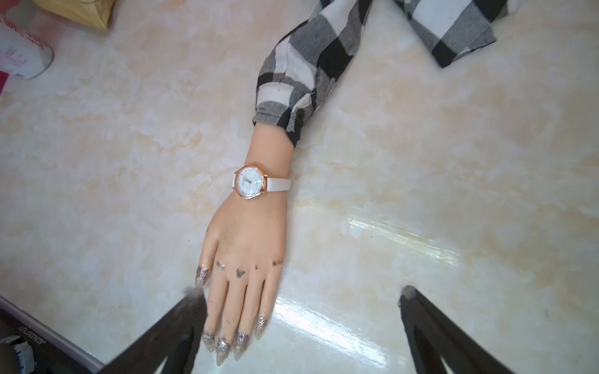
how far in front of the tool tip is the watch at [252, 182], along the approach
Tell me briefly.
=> Around 4.5 inches to go.
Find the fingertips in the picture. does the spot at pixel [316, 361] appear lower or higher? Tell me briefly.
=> In the picture, the spot at pixel [316, 361] appears lower than the fingertips.
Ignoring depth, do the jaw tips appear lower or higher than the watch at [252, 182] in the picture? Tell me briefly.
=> In the picture, the jaw tips appear lower than the watch at [252, 182].
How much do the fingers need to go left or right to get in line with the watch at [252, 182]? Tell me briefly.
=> Maybe 1.8 inches left.
